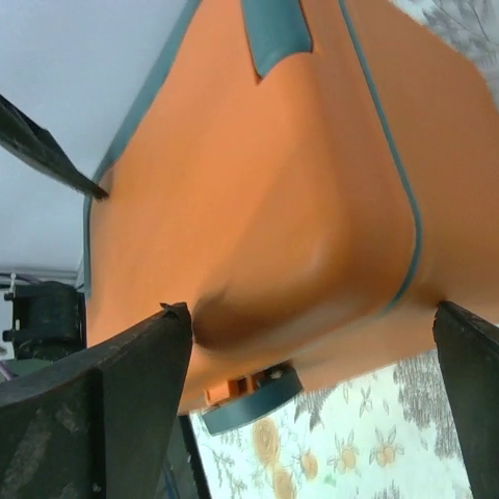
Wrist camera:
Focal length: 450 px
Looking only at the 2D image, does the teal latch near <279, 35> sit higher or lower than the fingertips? higher
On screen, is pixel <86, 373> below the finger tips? yes
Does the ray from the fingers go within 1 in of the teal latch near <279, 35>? no
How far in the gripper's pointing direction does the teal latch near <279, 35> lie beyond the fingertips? 2.1 in
